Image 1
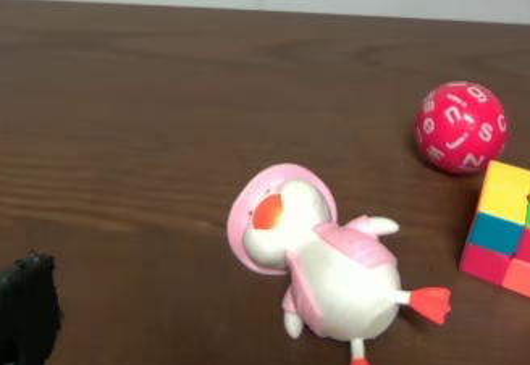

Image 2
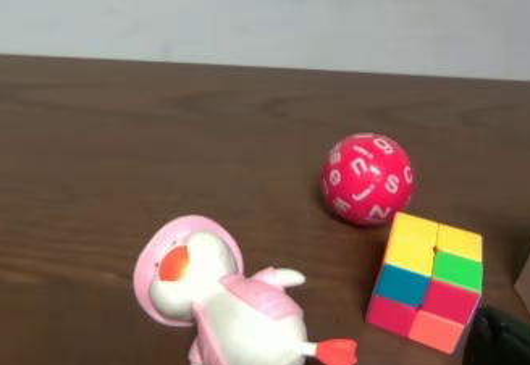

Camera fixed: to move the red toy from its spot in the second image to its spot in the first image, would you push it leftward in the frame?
No.

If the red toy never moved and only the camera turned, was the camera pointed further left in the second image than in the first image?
No.

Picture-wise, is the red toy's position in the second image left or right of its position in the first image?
Left.

